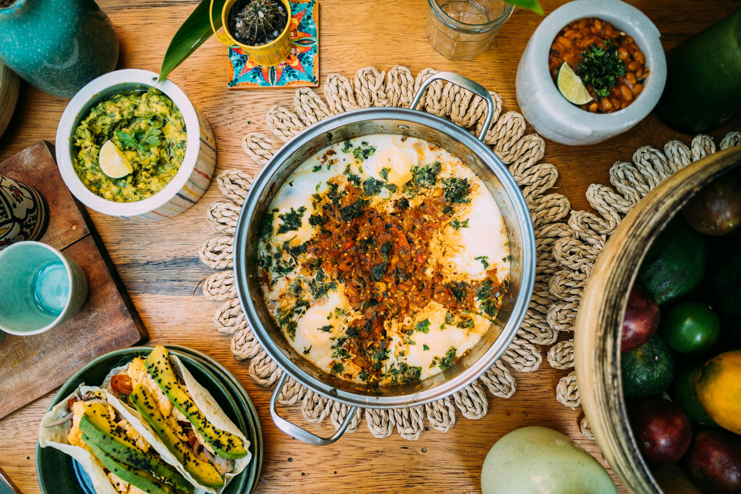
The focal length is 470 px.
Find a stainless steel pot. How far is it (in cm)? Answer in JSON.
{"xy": [462, 152], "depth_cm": 49.3}
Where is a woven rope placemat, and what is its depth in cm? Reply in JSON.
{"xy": [501, 145], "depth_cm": 49.7}
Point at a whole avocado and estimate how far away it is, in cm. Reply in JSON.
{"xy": [674, 262], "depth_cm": 40.6}
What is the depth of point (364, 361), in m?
0.511
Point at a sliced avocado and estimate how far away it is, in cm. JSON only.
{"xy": [189, 407], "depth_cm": 43.9}
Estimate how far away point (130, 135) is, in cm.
46.8
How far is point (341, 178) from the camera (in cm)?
52.1
